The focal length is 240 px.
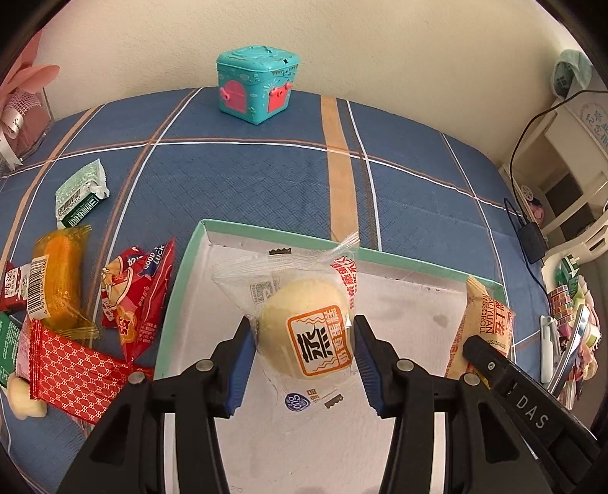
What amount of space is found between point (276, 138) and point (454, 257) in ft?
0.77

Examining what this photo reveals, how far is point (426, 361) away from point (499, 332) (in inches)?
2.64

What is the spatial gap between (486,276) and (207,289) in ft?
0.97

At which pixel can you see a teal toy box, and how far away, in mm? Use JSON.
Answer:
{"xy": [257, 87], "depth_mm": 207}

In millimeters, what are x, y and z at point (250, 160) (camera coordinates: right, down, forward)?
(-53, -85, 216)

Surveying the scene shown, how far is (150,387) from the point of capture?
0.06m

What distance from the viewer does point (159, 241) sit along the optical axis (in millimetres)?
164

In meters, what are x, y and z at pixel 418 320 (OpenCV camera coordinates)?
(0.097, 0.061, 0.175)

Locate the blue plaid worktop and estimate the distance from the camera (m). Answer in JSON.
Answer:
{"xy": [264, 170], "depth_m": 0.214}

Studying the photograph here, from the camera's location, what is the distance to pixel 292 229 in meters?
0.19

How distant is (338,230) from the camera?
0.20 metres

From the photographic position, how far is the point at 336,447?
0.388 ft

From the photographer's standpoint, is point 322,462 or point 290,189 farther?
point 290,189

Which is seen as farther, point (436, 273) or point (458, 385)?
point (436, 273)

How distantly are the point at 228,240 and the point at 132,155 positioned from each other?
0.17 m

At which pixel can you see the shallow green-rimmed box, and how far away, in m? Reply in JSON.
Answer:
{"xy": [196, 274], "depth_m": 0.151}

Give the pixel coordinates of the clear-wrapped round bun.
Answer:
(310, 333)

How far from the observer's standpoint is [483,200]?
0.29 metres

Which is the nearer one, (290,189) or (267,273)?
(267,273)

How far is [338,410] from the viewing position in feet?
0.43

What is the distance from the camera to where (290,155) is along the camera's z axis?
0.751ft
